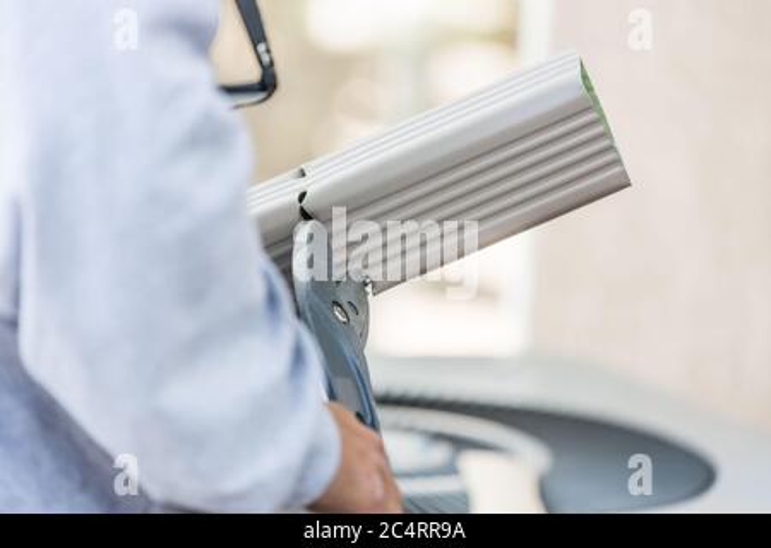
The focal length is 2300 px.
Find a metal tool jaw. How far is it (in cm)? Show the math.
Pixel: (334, 321)
Edges: (304, 221), (372, 428)
Size in the image = sqrt((372 - 304)**2 + (428 - 221)**2) = 218 px
True size ~ 15.1 cm
Distance = focal length * true size / size in the image = 2300 * 15.1 / 218 = 159.3 cm
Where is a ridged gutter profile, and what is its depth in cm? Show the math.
Pixel: (461, 166)
Edges: (256, 218), (609, 129)
Size in the image = sqrt((609 - 256)**2 + (218 - 129)**2) = 364 px
True size ~ 25.8 cm
Distance = focal length * true size / size in the image = 2300 * 25.8 / 364 = 163.0 cm
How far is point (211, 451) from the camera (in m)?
1.35
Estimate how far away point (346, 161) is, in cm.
165.2
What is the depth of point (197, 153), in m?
1.36
